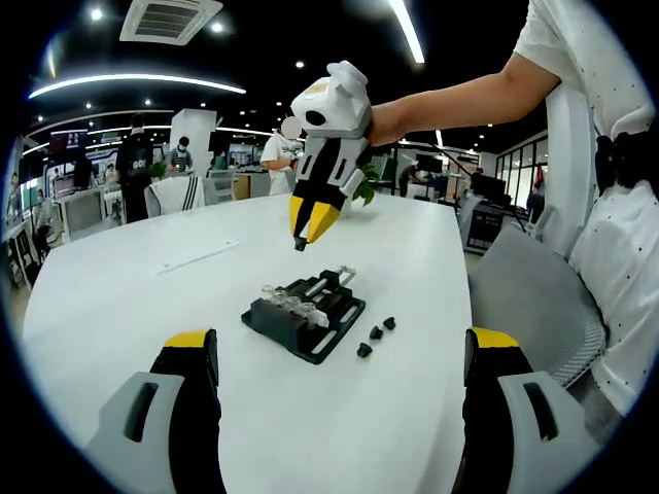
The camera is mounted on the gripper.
(1) Tell which is farther away: the surface at (x=199, y=183) or the surface at (x=422, y=295).
Solution: The surface at (x=199, y=183)
(2) Say which is nearer to the lens: the surface at (x=302, y=217) or the surface at (x=266, y=222).
Solution: The surface at (x=302, y=217)
(3) Judge whether the surface at (x=177, y=281) lies more than 0.8m away from the camera. (Y/N)
Solution: N
(4) the surface at (x=168, y=210) vs the surface at (x=170, y=274), which is further away
Solution: The surface at (x=168, y=210)
(5) In the actual world, the surface at (x=302, y=217) is how far from the surface at (x=170, y=274)?
Solution: ~0.347m
